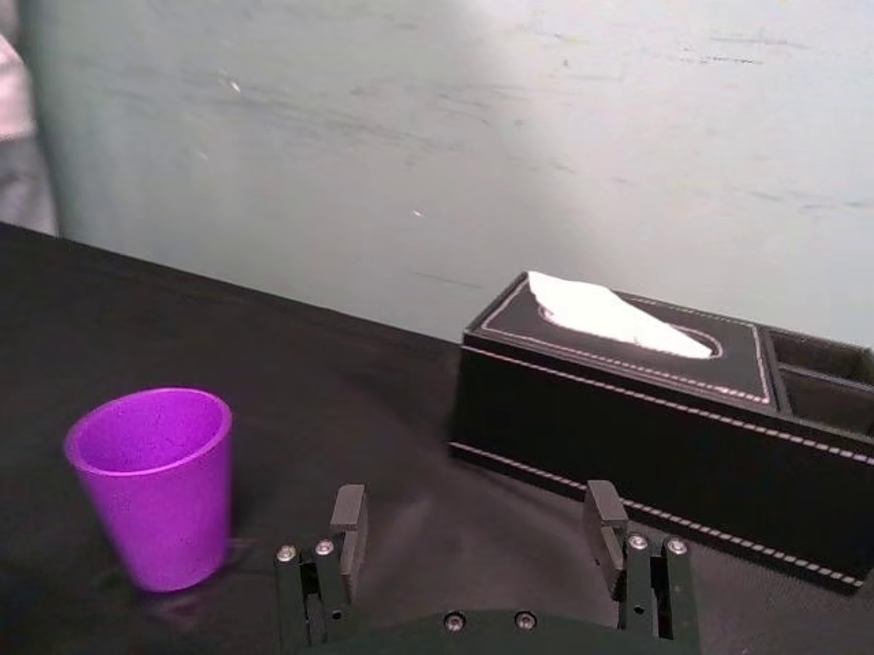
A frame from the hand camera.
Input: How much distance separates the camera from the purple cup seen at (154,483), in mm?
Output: 215 millimetres
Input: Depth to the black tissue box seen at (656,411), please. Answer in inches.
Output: 11 inches
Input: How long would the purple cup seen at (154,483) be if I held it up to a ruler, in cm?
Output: 10 centimetres
